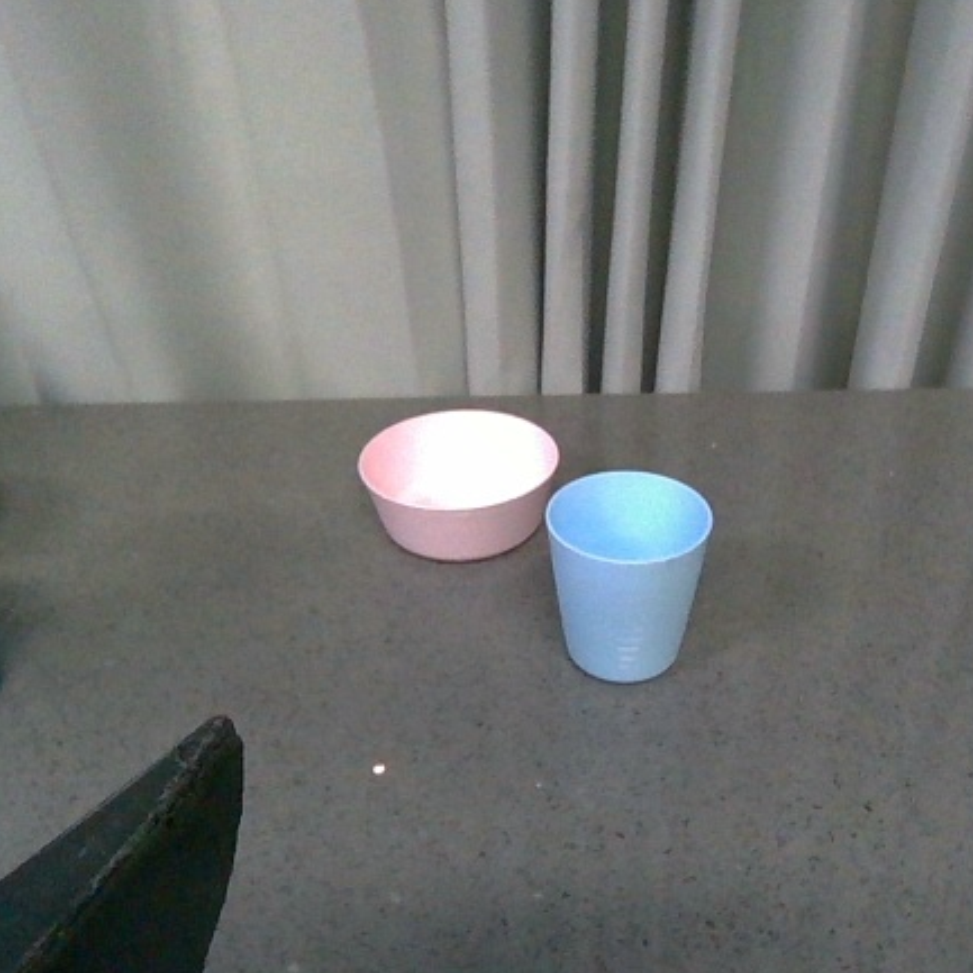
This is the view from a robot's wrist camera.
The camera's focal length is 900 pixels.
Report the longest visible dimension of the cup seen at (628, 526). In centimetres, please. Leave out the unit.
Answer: 10
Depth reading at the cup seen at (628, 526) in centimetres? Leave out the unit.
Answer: 45
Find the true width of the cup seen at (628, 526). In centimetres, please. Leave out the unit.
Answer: 6
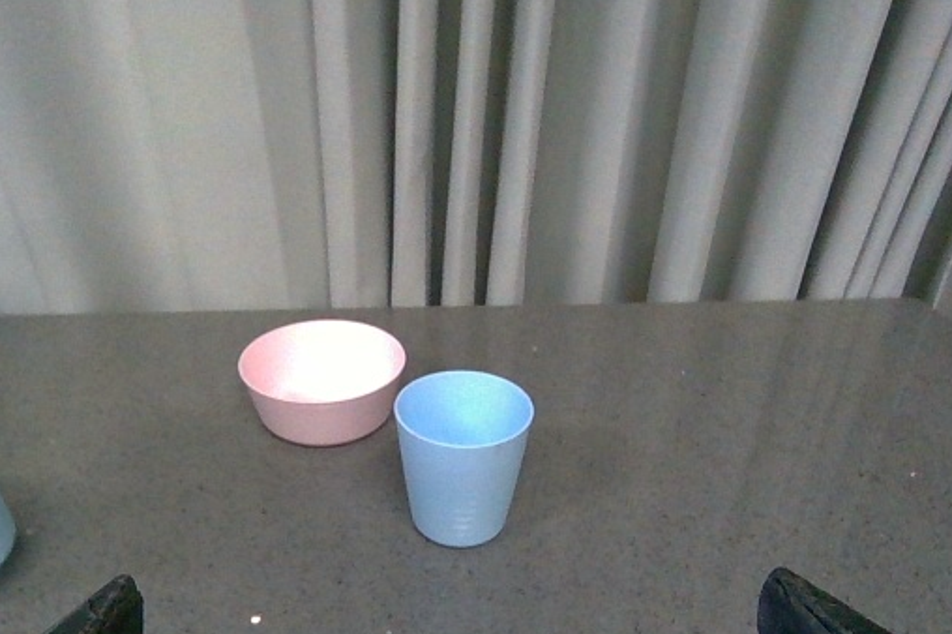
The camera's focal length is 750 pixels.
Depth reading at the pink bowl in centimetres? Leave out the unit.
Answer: 60
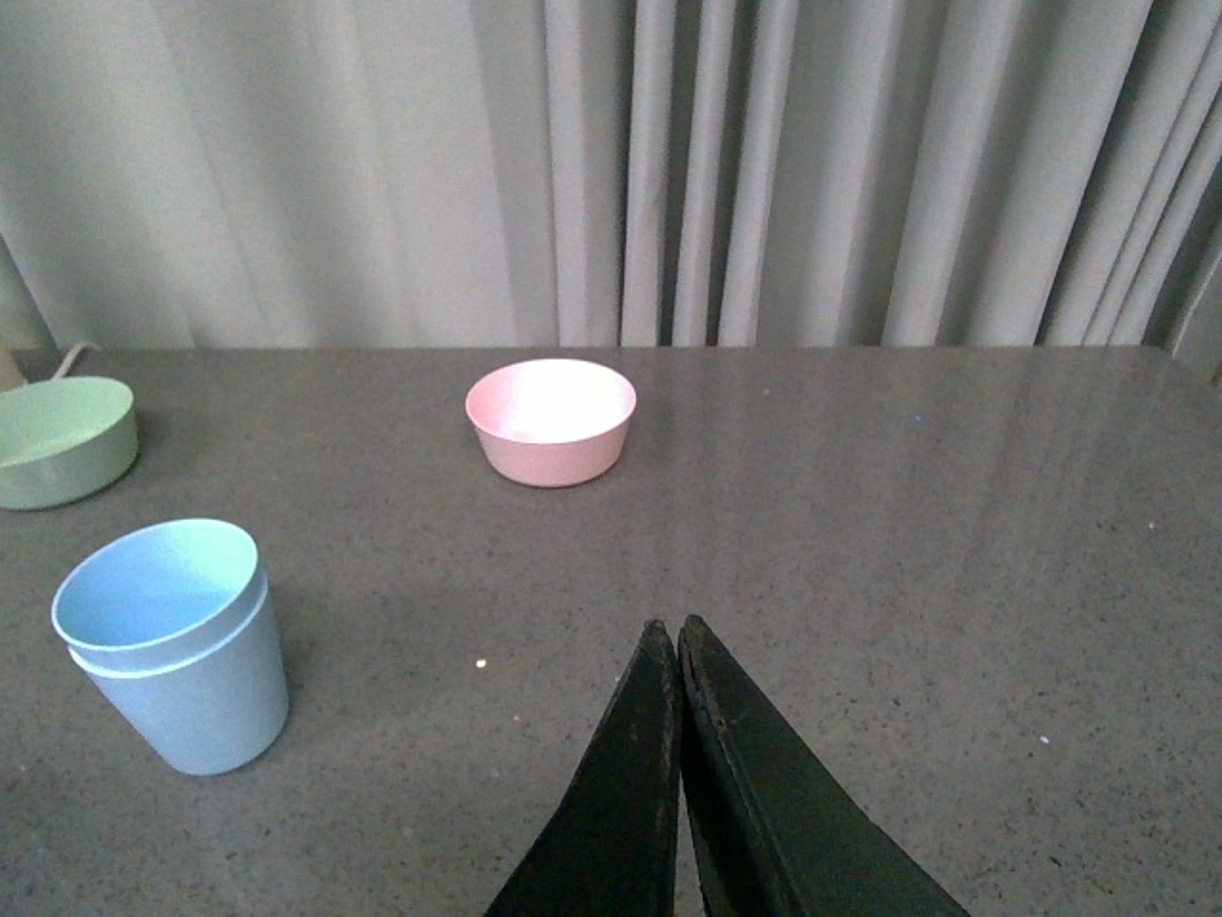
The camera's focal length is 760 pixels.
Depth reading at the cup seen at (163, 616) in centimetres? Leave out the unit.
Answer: 35
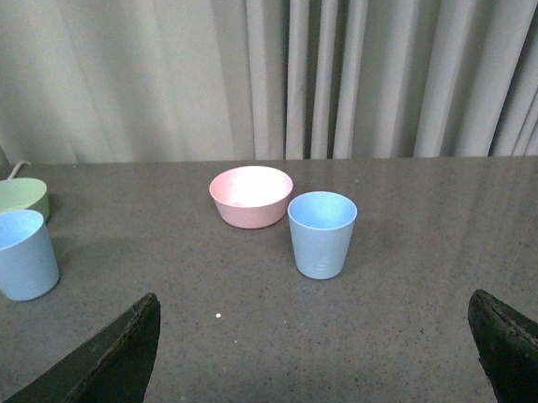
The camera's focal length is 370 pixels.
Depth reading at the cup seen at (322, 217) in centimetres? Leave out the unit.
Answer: 45
